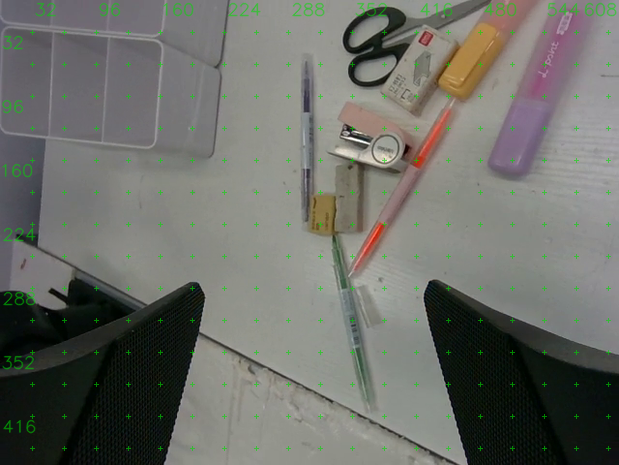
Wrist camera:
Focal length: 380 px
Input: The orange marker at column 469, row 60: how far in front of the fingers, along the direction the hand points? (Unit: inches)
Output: approx. 6.5 inches
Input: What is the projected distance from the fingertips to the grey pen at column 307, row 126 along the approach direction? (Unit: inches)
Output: approx. 7.9 inches
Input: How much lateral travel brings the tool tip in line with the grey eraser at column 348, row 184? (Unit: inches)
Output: right by 1.0 inches
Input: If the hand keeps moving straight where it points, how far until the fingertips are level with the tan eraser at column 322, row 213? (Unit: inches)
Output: approx. 5.3 inches
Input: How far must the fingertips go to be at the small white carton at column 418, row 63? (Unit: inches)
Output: approx. 7.7 inches
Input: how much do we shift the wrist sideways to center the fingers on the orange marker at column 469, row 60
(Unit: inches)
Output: right by 4.0 inches
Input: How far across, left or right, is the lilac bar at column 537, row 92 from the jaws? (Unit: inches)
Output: right by 5.3 inches
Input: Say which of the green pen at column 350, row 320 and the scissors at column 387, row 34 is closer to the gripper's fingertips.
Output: the green pen
